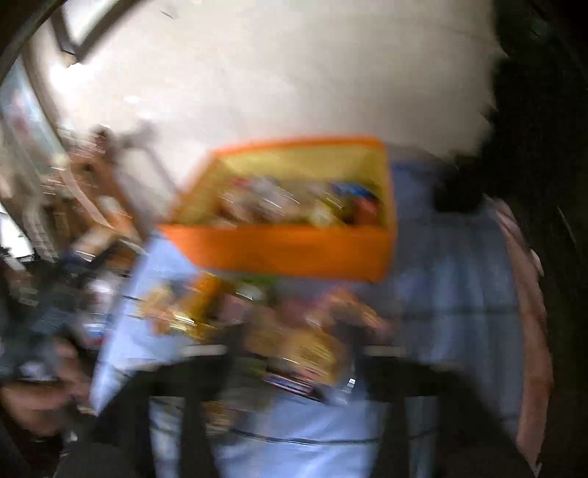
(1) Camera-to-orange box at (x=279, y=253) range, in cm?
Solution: 29 cm.
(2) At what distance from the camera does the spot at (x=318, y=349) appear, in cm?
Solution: 23 cm.
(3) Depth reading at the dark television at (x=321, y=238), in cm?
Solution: There isn't a dark television in this view.
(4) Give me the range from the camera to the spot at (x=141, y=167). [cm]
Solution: 53 cm.
